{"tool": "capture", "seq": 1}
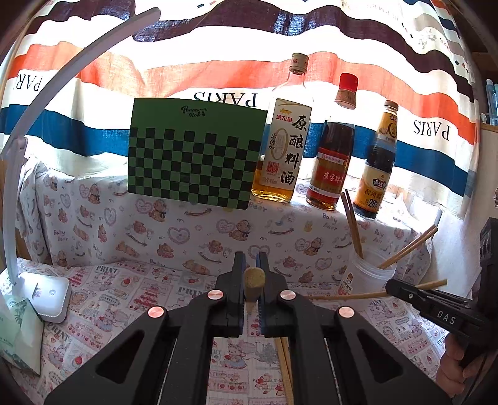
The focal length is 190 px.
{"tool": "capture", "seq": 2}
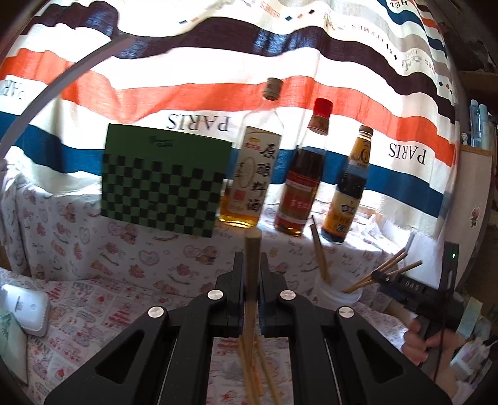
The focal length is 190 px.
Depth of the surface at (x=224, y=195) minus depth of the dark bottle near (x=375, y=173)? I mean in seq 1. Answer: My estimate is -5.0cm.
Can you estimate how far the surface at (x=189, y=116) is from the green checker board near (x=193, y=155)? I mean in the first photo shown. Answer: I get 4.8cm.
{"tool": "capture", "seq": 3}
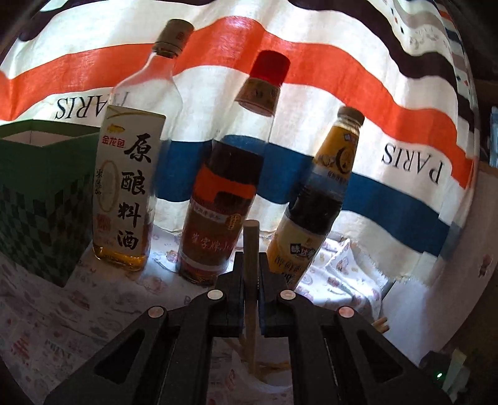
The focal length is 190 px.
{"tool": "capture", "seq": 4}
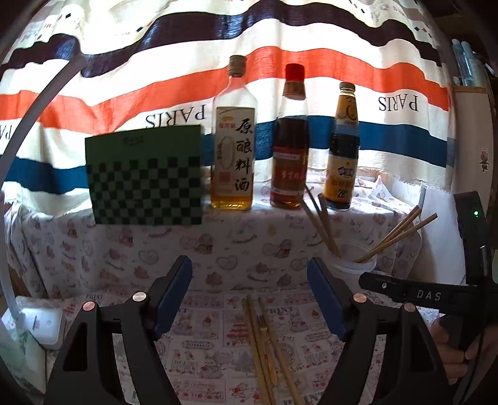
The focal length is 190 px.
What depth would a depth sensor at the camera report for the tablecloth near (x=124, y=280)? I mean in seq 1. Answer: The tablecloth near (x=124, y=280) sits about 24.9cm away.
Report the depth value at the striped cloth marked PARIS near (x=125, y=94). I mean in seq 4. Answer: Looks like 22.4cm.
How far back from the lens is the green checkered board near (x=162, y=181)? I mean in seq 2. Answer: Depth: 21.9cm.
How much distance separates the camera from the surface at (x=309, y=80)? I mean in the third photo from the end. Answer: 27.4cm or so.
